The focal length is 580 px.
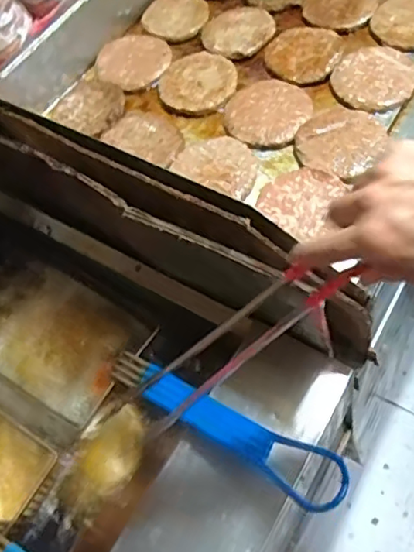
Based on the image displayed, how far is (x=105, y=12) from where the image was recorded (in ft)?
2.494

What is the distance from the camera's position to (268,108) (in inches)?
25.97

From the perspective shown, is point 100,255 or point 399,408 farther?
point 399,408

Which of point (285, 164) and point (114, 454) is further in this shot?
point (114, 454)

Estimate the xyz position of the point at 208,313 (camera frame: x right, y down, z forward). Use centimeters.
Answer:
(0.5, 3.7, 65.8)

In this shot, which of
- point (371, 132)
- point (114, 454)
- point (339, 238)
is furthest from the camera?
point (114, 454)

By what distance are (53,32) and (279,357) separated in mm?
460

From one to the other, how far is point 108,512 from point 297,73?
1.733 feet

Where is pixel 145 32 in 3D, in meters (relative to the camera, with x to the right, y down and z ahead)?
(-0.080, -0.324, 0.758)

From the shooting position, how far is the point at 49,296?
0.795m

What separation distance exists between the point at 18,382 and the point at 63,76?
0.371 meters

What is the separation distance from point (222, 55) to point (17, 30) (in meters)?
0.236

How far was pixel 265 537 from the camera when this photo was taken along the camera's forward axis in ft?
1.799

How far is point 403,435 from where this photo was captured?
50.98 inches

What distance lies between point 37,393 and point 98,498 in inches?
5.56

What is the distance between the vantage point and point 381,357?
4.459 feet

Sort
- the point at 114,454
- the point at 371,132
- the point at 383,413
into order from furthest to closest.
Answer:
the point at 383,413, the point at 114,454, the point at 371,132

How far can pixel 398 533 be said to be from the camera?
3.988 ft

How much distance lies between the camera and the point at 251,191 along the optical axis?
0.620 meters

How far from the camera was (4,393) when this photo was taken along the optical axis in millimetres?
744

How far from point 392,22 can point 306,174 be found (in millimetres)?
256

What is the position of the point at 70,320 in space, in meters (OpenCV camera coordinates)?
(-0.163, 0.049, 0.773)

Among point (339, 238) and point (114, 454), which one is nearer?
point (339, 238)
